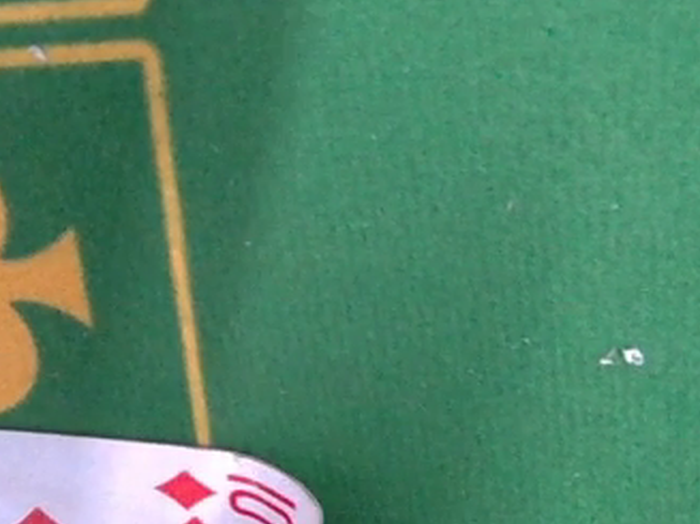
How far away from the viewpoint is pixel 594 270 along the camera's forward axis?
0.076m

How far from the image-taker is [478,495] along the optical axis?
86 mm

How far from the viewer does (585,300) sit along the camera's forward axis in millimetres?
77

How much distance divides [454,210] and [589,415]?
0.025m

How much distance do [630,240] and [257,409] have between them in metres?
0.038

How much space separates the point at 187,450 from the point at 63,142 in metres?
0.034

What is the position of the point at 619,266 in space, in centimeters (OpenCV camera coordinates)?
(2.4, 0.0, 7.6)

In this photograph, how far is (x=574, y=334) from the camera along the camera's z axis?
3.10 inches

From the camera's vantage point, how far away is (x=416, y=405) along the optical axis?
82mm

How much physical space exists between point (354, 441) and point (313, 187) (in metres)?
0.027

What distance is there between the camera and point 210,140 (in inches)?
2.87

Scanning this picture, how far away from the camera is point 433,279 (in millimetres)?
77

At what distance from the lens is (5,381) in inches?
3.30

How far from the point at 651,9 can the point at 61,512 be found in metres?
0.076

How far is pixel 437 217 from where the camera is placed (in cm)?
7.5

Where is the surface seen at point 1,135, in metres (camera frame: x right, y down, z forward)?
(-0.031, -0.011, 0.073)

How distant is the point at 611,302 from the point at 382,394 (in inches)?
0.90

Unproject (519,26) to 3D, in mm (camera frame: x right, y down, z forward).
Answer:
(13, -18, 68)
